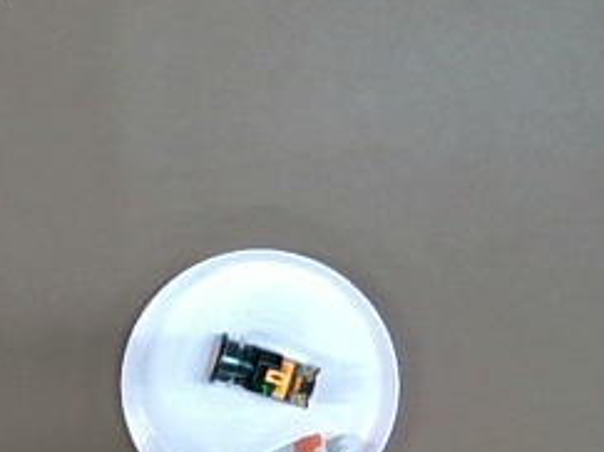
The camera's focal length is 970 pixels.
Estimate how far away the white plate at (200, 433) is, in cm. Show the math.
Actual size: about 18.6 cm
Opposite edges: (123, 386), (398, 386)
Apparent size = 398 - 123 = 275 px
Depth = focal length * actual size / apparent size = 970 * 18.6 / 275 = 65.6 cm
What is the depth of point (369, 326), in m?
0.645
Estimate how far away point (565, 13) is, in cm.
61.7
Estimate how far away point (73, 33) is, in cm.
62.9
